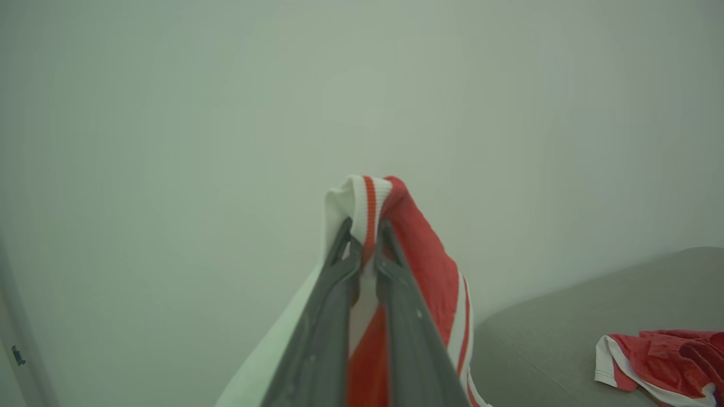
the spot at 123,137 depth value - 0.45 m
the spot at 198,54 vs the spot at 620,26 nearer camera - The spot at 198,54
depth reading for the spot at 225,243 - 0.52 m
